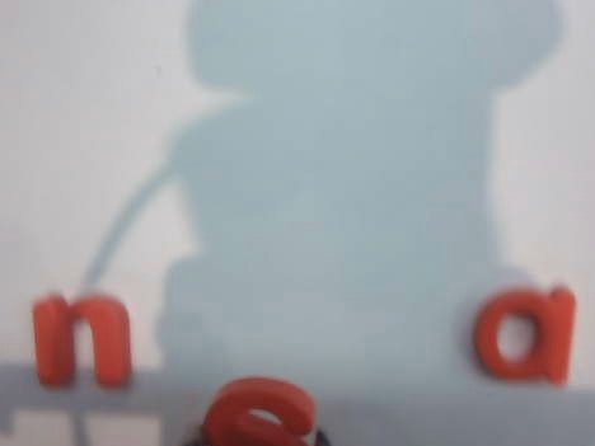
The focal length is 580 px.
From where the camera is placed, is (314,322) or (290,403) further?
(314,322)

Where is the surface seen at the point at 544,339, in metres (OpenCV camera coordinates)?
(0.056, 0.027, 0.130)

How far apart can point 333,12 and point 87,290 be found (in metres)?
0.090

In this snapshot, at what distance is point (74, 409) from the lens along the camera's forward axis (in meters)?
0.150

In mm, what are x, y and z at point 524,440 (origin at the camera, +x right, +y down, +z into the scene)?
(54, 52, 139)

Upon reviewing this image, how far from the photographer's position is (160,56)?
0.451ft

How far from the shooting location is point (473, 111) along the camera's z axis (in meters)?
0.131

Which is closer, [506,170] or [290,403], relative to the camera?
[290,403]

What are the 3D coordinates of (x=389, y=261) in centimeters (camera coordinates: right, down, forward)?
(2.2, 0.9, 13.7)

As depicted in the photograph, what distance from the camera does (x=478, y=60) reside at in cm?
12.9

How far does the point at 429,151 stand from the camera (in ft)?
0.436

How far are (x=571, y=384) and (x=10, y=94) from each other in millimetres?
151

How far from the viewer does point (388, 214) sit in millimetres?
136

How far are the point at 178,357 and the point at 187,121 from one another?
0.192 ft

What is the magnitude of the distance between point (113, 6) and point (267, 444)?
0.341 feet

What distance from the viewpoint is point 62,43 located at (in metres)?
0.140

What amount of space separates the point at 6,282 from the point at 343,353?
0.284 ft

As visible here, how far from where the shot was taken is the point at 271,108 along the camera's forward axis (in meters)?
0.136

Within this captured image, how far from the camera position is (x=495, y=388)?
0.452 feet

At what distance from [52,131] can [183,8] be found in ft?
0.143
